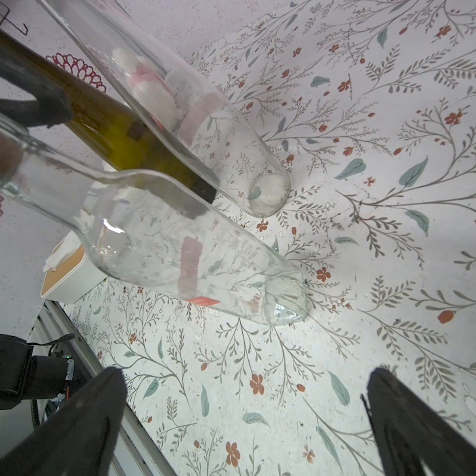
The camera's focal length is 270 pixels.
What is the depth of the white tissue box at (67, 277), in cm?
54.0
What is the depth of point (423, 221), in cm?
23.7
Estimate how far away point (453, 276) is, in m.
0.210
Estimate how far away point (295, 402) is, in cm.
24.6
